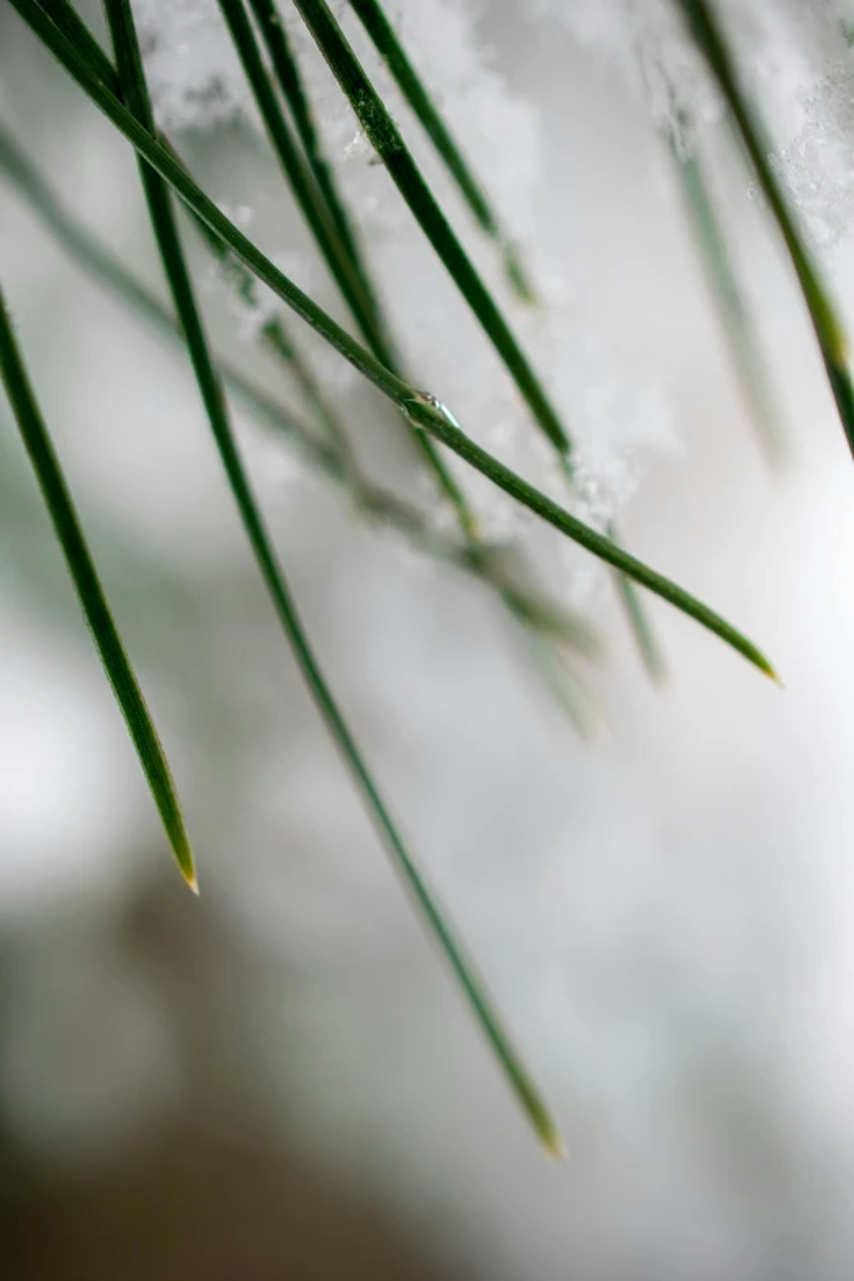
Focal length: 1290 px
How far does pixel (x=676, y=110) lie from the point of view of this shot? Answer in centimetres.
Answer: 6.3 cm.
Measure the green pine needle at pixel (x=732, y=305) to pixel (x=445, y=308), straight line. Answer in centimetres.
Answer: 2.1 cm.
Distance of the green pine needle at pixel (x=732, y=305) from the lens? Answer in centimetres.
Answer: 6.8 cm.
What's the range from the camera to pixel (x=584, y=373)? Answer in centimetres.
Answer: 8.0 cm.
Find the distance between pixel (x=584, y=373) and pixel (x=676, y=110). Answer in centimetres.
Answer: 2.0 cm.
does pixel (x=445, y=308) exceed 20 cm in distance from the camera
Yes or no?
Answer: No.
